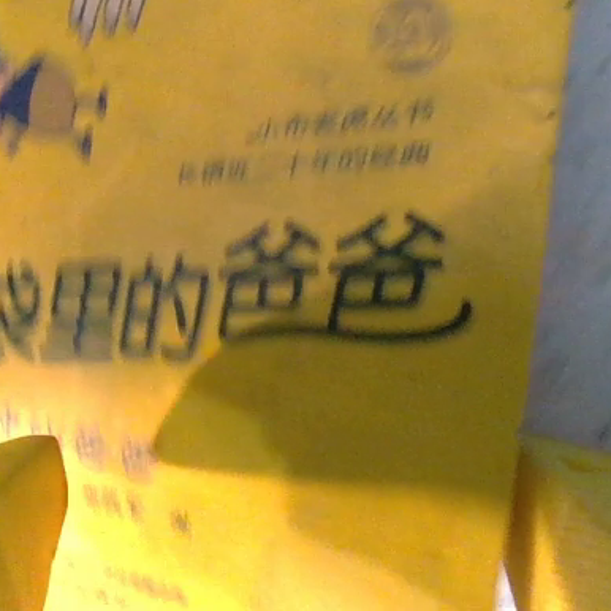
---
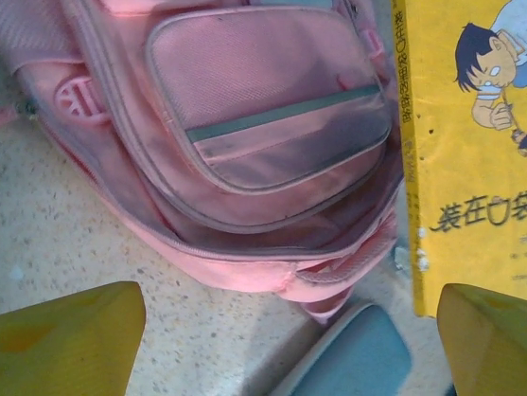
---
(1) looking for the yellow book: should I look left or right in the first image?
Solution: left
